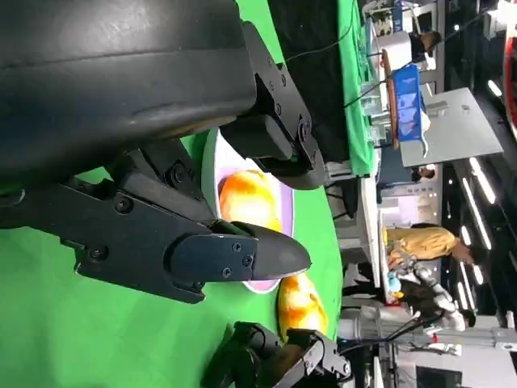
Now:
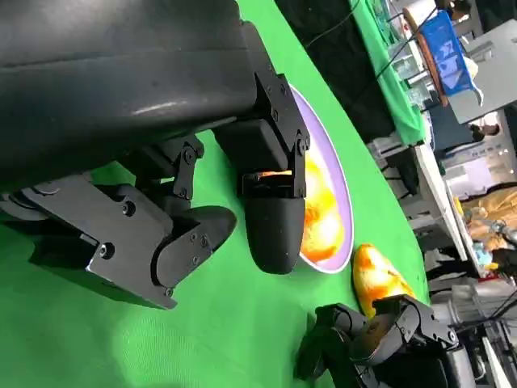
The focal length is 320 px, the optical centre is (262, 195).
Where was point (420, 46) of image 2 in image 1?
[388, 89]
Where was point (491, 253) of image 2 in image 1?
[400, 283]
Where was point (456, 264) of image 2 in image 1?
[370, 287]
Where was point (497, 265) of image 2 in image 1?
[402, 295]
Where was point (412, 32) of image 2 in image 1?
[385, 75]
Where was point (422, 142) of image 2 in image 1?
[368, 176]
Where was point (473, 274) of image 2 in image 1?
[382, 299]
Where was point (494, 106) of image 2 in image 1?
[435, 160]
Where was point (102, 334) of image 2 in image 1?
[40, 331]
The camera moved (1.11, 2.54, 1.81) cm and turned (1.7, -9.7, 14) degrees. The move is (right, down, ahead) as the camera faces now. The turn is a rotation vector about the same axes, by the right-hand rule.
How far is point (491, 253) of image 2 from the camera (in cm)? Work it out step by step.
Same point in image 1: (400, 283)
Lens distortion: small
Without the rotation = (400, 283) rotated by (-1.7, 9.7, -14) degrees = (492, 256)
Disparity in y = 256 - 253 = 3 px, too small to triangulate
Estimated depth ≈ 267.3 cm
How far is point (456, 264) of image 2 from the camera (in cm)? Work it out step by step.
Same point in image 1: (370, 287)
Lens distortion: small
Without the rotation = (370, 287) rotated by (-1.7, 9.7, -14) degrees = (458, 267)
Disparity in y = 267 - 264 = 3 px, too small to triangulate
Estimated depth ≈ 298.3 cm
